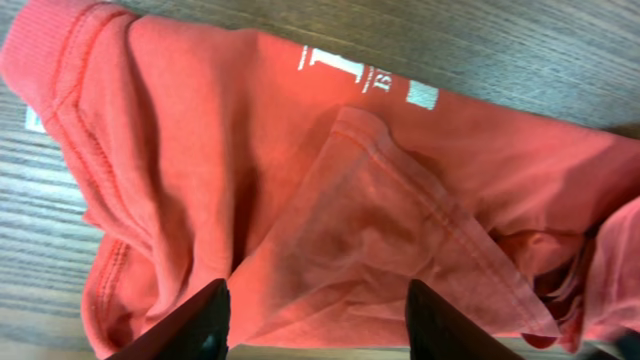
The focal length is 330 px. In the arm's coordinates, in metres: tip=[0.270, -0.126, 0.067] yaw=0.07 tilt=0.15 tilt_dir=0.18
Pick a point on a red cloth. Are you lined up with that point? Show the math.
Red cloth: pixel (298, 175)
Going straight down, the gripper lands at: (300, 202)
Gap right in the image ≈ 0.000 m
Gap up in the image ≈ 0.009 m
Image right, in the arm's axes = (cos(yaw), sin(yaw)) = (cos(0.07), sin(0.07)) = (0.998, 0.070)
Image up, in the arm's axes = (-sin(yaw), cos(yaw)) = (-0.070, 0.998)
Move = gap right × image right + gap up × image up = 0.000 × (0.998, 0.070) + 0.009 × (-0.070, 0.998) = (-0.001, 0.009) m
Goal = tip + move = (0.270, -0.126) + (-0.001, 0.009) = (0.269, -0.117) m
Distance to move = √((-0.001)² + 0.009²) = 0.009 m
Lined up (within 0.02 m)? 0.009 < 0.02, so yes
